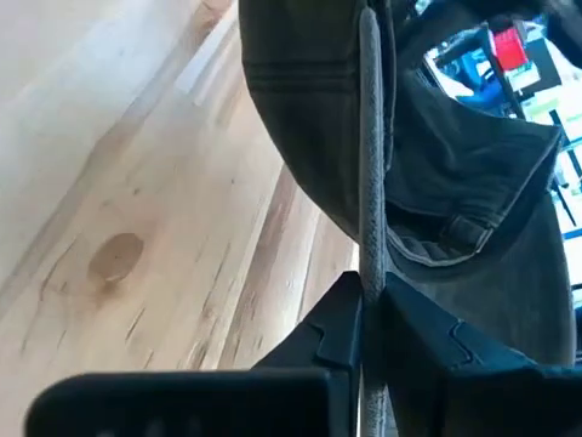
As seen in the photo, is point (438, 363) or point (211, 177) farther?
point (211, 177)

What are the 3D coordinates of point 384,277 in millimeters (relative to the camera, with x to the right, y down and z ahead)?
(24, 15, 97)

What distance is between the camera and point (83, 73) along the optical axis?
199 millimetres

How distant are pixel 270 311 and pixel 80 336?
10.2 centimetres

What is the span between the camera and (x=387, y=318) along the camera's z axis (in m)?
0.087

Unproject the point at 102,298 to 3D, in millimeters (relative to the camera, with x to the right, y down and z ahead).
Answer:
(-77, 33, 171)

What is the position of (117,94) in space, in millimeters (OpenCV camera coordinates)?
(-86, -62, 208)

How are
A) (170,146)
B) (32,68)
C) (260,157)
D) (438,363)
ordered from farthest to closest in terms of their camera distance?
(260,157) → (170,146) → (32,68) → (438,363)

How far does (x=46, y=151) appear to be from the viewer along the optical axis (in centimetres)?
17.5

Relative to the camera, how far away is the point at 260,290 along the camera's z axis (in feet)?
0.767

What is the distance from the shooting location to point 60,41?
7.71 inches

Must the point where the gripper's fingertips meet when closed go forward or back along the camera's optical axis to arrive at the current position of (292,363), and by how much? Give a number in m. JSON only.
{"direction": "back", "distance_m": 0.048}

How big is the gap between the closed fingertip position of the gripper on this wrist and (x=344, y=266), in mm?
200

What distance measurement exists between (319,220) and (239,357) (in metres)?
0.126

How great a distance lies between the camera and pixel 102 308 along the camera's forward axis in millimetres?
169

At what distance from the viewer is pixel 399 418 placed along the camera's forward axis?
8.0 cm

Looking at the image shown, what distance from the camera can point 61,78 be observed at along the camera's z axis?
190mm

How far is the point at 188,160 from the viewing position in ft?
0.748

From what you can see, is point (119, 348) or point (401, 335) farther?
point (119, 348)

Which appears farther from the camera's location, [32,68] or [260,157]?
[260,157]

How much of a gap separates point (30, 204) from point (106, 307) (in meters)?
0.049

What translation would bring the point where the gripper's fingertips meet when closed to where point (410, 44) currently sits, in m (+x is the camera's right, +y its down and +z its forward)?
(0.028, -0.094, 0.058)

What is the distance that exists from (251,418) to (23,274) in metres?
0.151

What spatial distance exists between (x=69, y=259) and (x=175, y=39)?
15.3 cm

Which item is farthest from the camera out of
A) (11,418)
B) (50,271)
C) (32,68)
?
(32,68)

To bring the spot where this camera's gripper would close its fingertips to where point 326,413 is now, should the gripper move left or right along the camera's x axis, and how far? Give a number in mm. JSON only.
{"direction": "left", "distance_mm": 20}

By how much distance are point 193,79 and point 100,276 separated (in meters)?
0.137
